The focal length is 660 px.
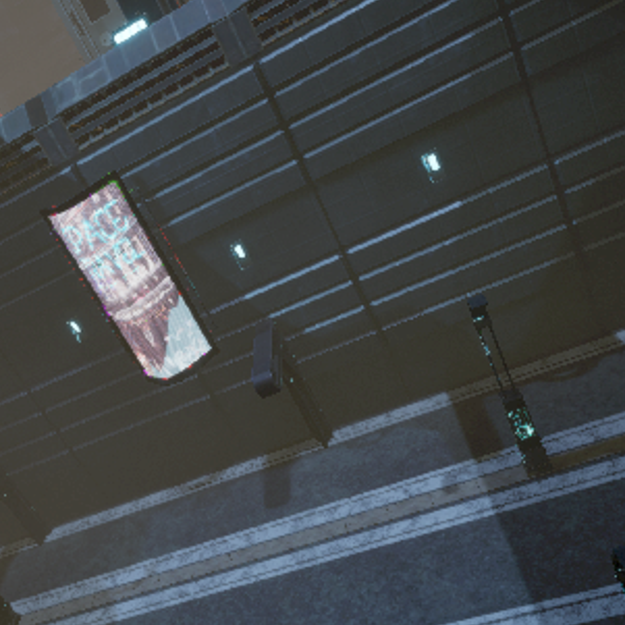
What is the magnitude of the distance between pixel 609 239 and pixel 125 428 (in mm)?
16340

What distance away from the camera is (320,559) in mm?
18494

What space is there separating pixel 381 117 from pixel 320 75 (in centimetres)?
201

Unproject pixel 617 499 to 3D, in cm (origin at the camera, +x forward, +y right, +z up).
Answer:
(1689, 687, -441)

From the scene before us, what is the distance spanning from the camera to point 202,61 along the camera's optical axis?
18333mm

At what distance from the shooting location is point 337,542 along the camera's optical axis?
1884cm

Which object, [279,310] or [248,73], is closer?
[248,73]

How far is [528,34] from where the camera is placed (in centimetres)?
1839

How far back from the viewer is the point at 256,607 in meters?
17.8

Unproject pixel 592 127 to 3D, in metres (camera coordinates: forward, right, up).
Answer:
(19.71, 7.17, 4.85)

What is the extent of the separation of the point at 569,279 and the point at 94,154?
47.4 ft

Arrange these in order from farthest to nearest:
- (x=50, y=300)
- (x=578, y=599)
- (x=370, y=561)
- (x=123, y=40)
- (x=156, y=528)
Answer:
(x=156, y=528)
(x=50, y=300)
(x=123, y=40)
(x=370, y=561)
(x=578, y=599)

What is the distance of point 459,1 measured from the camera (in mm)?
17933

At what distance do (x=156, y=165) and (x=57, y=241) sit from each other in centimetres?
406

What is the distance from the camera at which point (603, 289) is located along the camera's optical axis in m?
21.8

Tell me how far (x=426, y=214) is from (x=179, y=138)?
295 inches

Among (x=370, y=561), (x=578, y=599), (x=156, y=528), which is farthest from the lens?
(x=156, y=528)

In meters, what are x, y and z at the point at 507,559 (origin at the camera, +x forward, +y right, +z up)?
(16.45, 4.39, -5.84)

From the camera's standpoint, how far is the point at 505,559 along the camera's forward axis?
1646 centimetres

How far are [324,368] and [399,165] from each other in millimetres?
6806

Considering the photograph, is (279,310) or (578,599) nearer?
(578,599)

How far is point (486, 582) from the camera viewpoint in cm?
1609

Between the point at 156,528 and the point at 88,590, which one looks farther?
the point at 156,528
